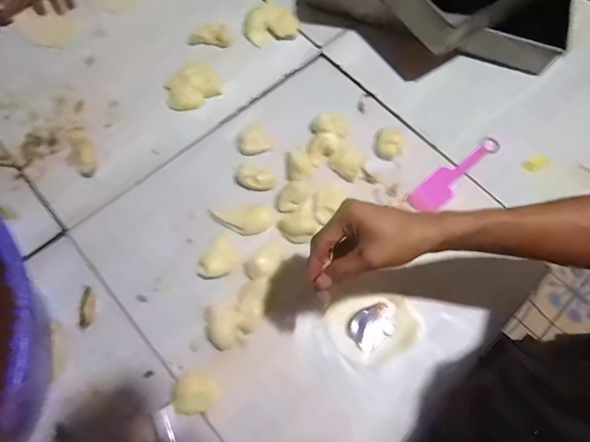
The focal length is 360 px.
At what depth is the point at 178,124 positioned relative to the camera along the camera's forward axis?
56.2 centimetres

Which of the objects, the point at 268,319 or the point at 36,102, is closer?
the point at 268,319

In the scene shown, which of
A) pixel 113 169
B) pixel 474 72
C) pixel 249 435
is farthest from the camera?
pixel 474 72

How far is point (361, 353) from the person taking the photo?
1.483 feet

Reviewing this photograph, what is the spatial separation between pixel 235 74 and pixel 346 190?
273 mm

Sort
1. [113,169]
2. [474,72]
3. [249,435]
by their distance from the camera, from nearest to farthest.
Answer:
[249,435], [113,169], [474,72]

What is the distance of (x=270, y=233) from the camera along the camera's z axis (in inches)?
19.64

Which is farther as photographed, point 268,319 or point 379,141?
point 379,141

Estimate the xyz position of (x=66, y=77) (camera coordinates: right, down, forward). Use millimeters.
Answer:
(-377, -237, 590)

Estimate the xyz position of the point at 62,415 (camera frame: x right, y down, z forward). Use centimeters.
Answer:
(-26.1, 21.8, 40.2)

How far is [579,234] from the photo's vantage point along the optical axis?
1.071ft

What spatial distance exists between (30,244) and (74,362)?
0.554 feet

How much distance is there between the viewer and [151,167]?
541 mm

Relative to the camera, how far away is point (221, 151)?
54.4 cm

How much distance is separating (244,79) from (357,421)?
1.720 ft

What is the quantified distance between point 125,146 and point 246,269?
27.0 centimetres

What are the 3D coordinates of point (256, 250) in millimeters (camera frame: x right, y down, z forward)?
(-53, 40, 487)

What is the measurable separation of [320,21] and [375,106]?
0.734 feet

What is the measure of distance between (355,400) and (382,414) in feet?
0.11

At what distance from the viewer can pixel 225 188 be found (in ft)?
1.70

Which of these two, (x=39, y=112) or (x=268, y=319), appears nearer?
(x=268, y=319)

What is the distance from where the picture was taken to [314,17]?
676mm

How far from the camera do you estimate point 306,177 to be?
52.4cm
